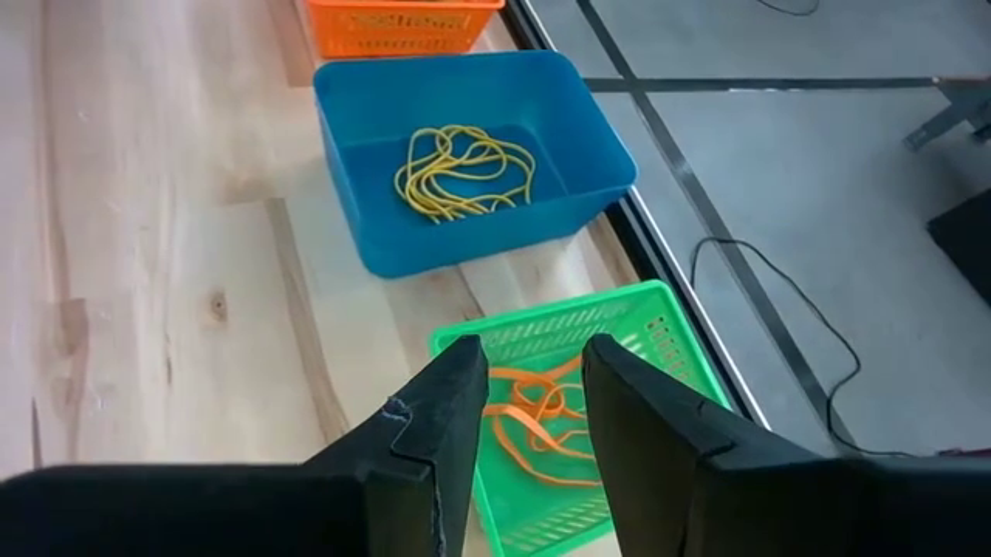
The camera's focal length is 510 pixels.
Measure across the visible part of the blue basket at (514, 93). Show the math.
Actual span ≈ 13.4 cm
Edges: (457, 56), (501, 251)
Span in pixels = √((501 - 457)² + (251 - 56)²) = 200 px
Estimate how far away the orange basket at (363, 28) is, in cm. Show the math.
Actual span ≈ 13.1 cm
Edges: (313, 29), (482, 29)
Span in pixels = 482 - 313 = 169 px
Distance = focal length × actual span / span in pixels = 510 × 13.1 / 169 = 39.5 cm
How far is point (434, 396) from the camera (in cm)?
7.5
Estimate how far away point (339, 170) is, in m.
0.284
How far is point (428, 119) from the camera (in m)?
0.371
